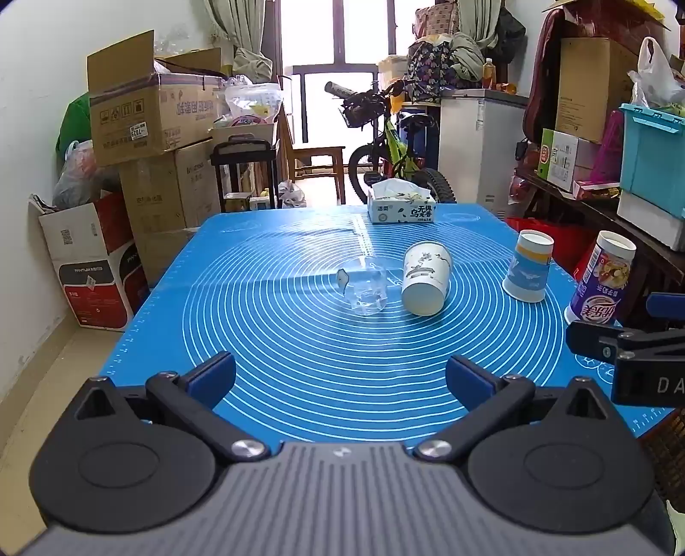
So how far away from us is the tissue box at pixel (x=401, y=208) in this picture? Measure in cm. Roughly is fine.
From the viewpoint of this photo, the tissue box at pixel (x=401, y=208) is 60 cm away.
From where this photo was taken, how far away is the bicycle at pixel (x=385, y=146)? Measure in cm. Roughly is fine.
From the lens, the bicycle at pixel (x=385, y=146) is about 152 cm away.
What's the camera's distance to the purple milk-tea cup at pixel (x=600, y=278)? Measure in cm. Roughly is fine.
Relative to the camera, the purple milk-tea cup at pixel (x=600, y=278) sits at a depth of 28 cm.
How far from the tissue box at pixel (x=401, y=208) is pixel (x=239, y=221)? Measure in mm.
Pixel (x=239, y=221) and the tissue box at pixel (x=401, y=208) sit about 341 mm from each other.
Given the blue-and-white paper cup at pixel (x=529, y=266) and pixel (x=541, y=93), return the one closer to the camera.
Measured from the camera, the closer of the blue-and-white paper cup at pixel (x=529, y=266) and pixel (x=541, y=93) is the blue-and-white paper cup at pixel (x=529, y=266).
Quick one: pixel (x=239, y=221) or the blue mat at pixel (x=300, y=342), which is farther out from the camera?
In this photo, of the blue mat at pixel (x=300, y=342) and pixel (x=239, y=221), the more distant one is pixel (x=239, y=221).
